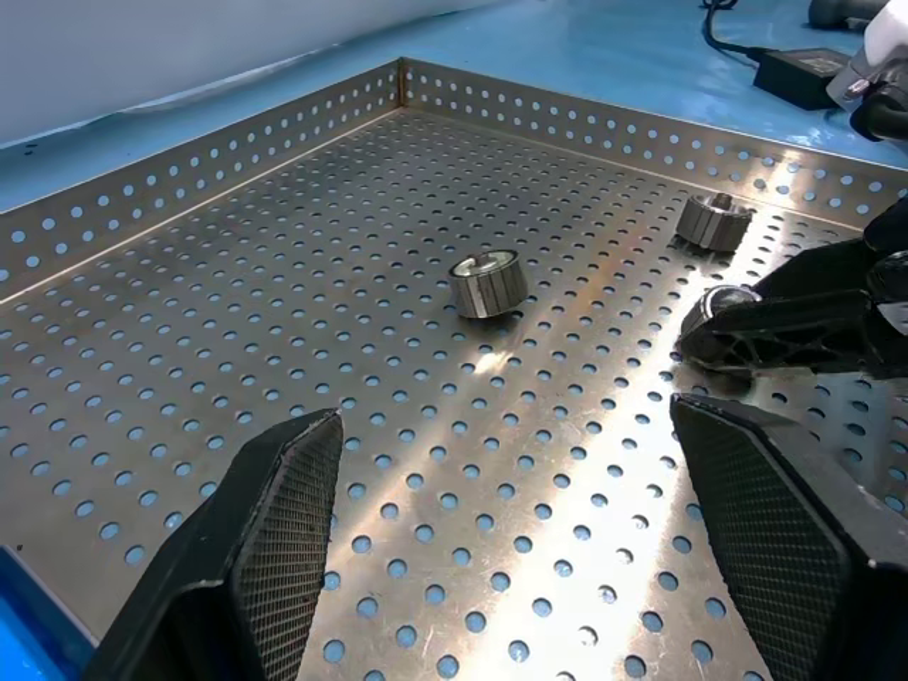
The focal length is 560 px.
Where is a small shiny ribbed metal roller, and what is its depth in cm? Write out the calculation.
Position in the image: (487, 280)
Edges: (454, 292), (523, 275)
Apparent size = sqrt((523 - 454)**2 + (292 - 275)**2) = 71 px
True size ~ 3.3 cm
Depth = focal length * true size / apparent size = 560 * 3.3 / 71 = 26.0 cm
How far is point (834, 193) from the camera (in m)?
0.350
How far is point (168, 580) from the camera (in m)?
0.061
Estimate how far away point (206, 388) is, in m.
0.245
